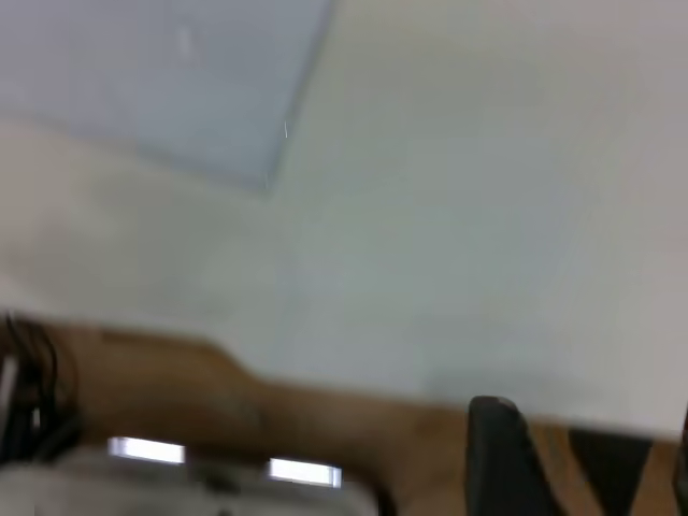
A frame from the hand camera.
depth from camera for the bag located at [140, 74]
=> 576 mm
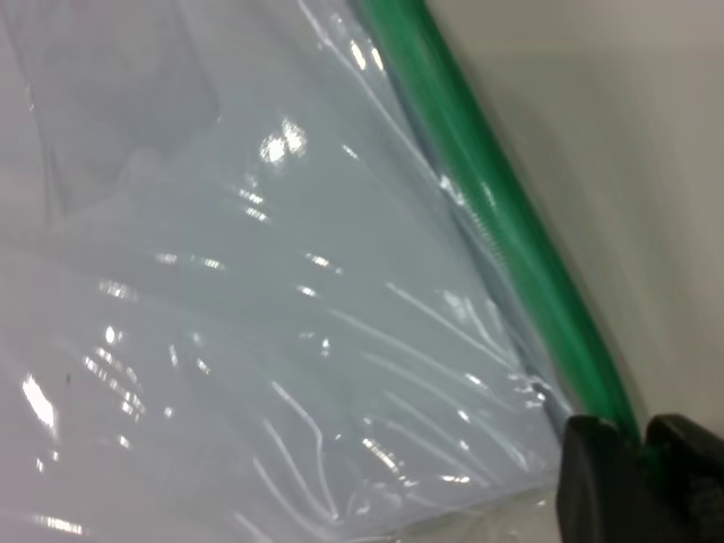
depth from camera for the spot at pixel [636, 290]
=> 153 mm
